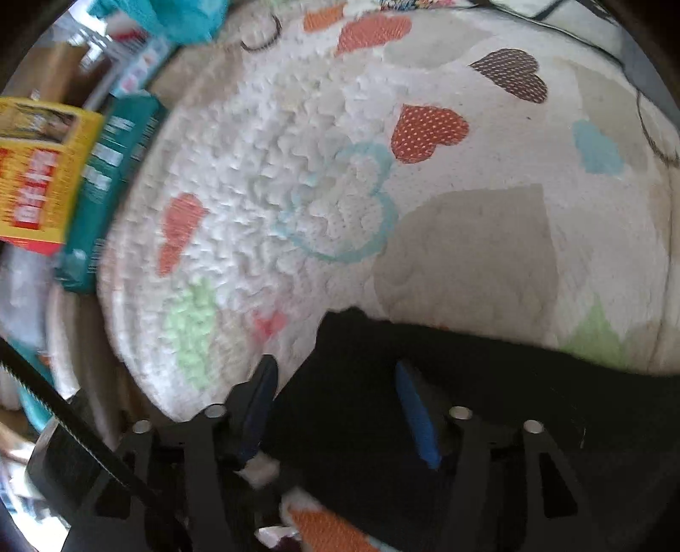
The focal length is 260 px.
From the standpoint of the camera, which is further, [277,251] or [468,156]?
[277,251]

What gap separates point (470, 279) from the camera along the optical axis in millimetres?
135

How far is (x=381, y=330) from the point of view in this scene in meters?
0.141

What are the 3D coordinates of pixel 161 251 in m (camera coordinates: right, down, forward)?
(-0.195, -0.047, 0.243)

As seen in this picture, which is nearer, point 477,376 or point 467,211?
point 477,376

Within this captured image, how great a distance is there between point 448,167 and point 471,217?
3.9 cm

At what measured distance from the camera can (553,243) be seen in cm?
11.5

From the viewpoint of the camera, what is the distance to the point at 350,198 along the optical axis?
0.562ft

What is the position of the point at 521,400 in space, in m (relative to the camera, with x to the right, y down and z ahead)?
(0.100, 0.058, 0.106)

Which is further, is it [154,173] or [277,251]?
[154,173]

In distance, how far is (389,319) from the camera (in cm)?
15.0

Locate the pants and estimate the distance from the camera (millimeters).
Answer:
[489, 404], 113 millimeters

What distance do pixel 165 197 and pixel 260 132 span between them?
0.142 m

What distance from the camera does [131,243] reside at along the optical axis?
247 millimetres

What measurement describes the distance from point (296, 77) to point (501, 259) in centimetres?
26.6

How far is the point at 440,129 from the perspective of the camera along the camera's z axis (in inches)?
5.96

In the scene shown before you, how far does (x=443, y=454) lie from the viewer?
0.199 ft

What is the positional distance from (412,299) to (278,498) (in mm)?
135
